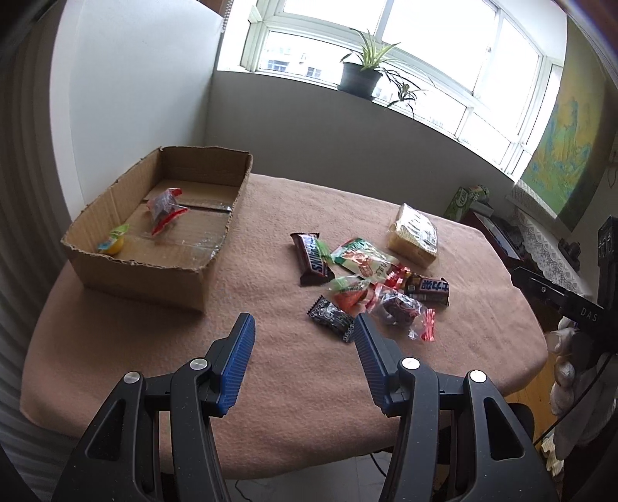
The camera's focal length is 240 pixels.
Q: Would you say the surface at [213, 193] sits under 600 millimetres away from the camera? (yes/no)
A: yes
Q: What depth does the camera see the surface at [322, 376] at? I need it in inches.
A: 7.2 inches
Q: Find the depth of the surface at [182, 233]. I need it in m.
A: 0.261 metres
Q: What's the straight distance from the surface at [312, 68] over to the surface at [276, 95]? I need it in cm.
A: 80.9 centimetres
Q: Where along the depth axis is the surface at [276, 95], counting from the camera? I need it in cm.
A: 64.6 centimetres
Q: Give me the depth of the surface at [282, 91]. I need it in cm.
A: 63.7 centimetres
